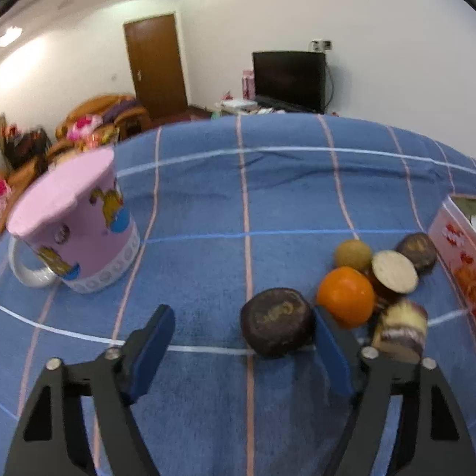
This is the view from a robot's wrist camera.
Before the grasp: does the dark round fruit located at (276, 318) fit within a 2 inches grip aperture?
a: No
b: Yes
=> b
Distance, the pink cartoon mug located at (73, 217) to the orange located at (345, 291)?
a: 2.9 inches
b: 6.4 inches
c: 4.3 inches
=> b
